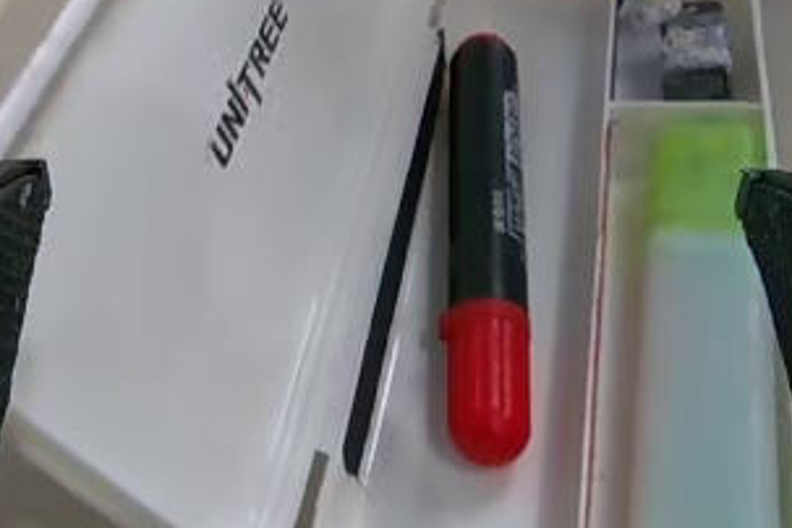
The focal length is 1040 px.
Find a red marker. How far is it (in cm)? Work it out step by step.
Pixel: (482, 328)
Edge pixels: (450, 250), (524, 250)
Size in the image = 524 − 450 = 74 px
Real size ≈ 1.7 cm
Depth = focal length × real size / size in the image = 1040 × 1.7 / 74 = 23.9 cm
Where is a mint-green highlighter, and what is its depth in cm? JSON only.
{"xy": [704, 490], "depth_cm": 19.3}
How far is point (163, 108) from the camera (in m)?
0.203
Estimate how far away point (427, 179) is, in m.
0.266
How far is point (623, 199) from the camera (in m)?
0.250
